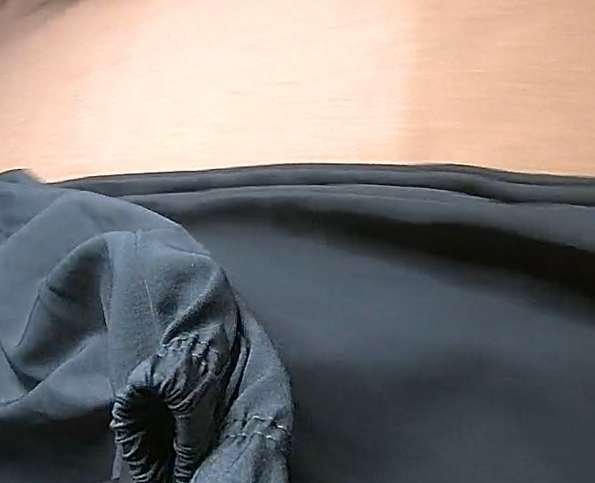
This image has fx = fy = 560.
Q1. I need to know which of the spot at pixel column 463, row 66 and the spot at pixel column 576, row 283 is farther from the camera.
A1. the spot at pixel column 463, row 66

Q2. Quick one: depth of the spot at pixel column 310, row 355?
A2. 161 millimeters

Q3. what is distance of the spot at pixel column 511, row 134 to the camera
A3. 172 millimeters

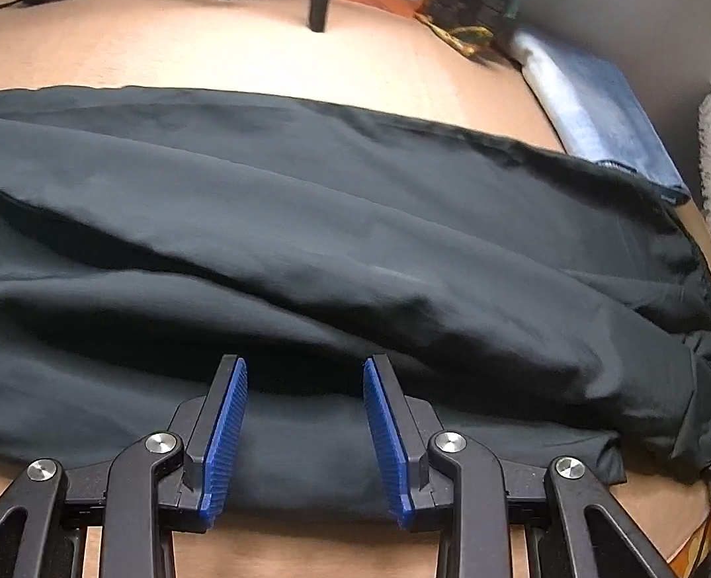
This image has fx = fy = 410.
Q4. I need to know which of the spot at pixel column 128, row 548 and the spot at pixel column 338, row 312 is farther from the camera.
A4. the spot at pixel column 338, row 312

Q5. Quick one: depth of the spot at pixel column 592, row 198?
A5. 262 millimeters

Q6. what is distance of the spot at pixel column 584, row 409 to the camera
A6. 156 millimeters

